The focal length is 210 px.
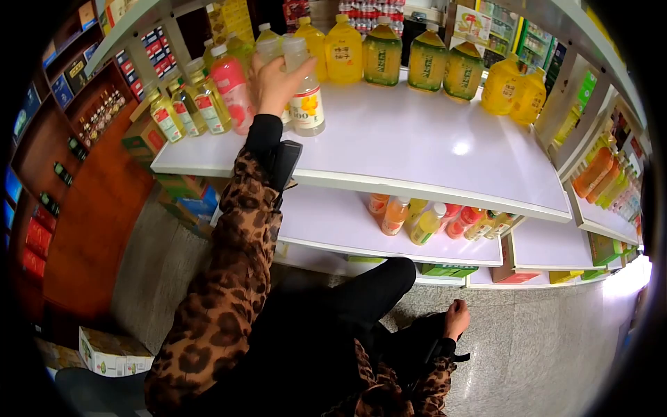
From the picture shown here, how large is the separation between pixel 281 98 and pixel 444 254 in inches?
28.15

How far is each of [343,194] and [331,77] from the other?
0.40m

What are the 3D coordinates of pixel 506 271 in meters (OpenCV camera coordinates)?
(0.919, 0.341, 0.824)

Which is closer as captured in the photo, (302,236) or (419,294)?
(302,236)

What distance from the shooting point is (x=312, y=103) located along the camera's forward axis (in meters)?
0.35

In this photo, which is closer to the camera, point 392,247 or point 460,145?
point 460,145

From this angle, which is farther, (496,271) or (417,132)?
(496,271)

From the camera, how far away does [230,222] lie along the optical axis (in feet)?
0.90

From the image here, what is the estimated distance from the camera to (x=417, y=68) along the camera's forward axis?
1.461 feet

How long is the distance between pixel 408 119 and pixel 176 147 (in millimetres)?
600

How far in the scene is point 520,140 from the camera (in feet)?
1.33

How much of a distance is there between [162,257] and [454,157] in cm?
171.1

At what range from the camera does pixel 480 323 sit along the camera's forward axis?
87.0cm

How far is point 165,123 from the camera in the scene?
0.39m

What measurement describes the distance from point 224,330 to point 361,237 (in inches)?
21.83

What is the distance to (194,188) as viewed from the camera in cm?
67.7

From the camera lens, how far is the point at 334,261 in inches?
39.68

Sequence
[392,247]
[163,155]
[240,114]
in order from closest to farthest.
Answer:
1. [240,114]
2. [163,155]
3. [392,247]

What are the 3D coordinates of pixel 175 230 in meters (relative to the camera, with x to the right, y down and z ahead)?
(-1.132, 0.162, 1.212)

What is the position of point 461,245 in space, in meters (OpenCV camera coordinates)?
(0.481, 0.143, 0.697)

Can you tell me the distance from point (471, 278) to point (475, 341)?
0.38 meters

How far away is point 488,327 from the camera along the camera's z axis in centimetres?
85.0

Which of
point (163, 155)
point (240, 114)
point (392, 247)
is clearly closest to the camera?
point (240, 114)
